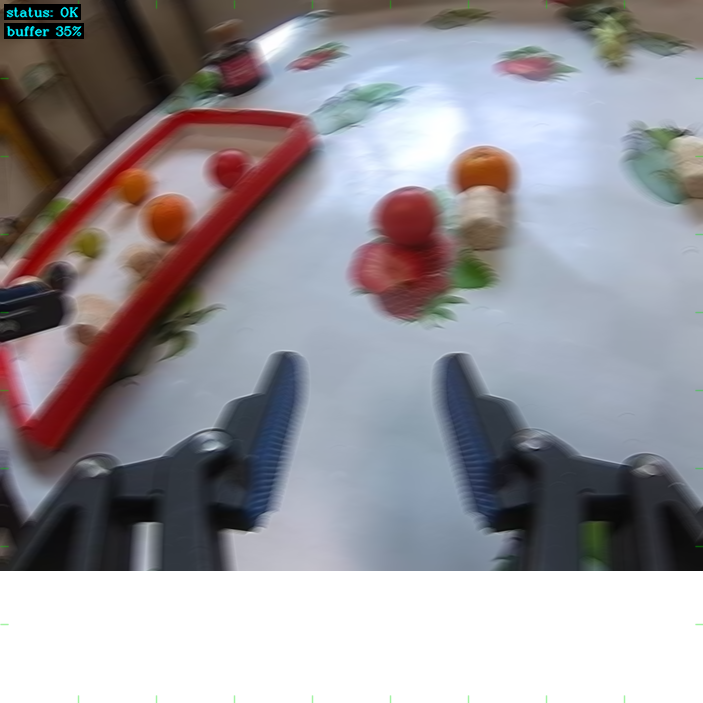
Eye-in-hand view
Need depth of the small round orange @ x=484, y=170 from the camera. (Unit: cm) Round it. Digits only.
21

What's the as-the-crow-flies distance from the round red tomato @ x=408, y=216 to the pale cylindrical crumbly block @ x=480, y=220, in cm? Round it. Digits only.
4

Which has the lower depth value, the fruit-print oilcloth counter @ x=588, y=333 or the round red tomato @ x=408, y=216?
fruit-print oilcloth counter

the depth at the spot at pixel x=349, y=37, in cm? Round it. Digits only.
49

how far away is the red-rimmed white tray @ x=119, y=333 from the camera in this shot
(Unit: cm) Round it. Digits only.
21

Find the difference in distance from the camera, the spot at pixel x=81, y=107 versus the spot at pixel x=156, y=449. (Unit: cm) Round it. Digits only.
139

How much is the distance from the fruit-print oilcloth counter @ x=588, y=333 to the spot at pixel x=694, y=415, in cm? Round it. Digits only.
7

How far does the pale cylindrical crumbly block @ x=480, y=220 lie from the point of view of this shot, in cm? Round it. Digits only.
19

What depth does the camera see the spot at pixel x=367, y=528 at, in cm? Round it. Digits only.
14

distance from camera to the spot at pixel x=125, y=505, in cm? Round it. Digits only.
7

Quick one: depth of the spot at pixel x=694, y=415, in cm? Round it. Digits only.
12

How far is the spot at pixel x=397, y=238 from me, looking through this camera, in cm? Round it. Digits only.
21

